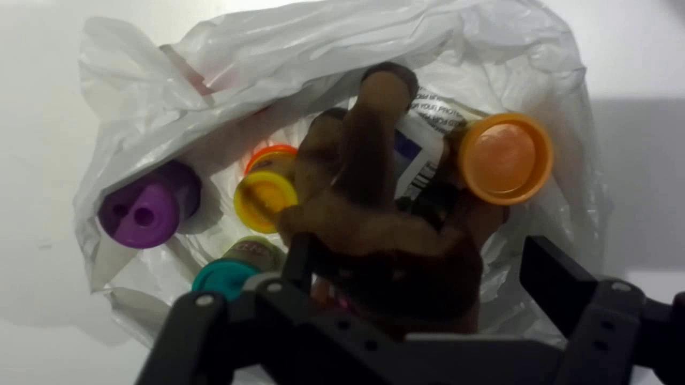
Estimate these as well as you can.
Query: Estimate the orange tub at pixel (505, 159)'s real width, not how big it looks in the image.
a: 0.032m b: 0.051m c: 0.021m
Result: b: 0.051m
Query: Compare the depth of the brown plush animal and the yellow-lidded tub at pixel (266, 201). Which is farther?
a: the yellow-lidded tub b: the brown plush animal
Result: a: the yellow-lidded tub
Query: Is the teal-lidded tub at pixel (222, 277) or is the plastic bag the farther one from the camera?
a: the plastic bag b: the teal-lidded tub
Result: b: the teal-lidded tub
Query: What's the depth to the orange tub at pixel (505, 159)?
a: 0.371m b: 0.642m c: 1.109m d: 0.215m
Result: d: 0.215m
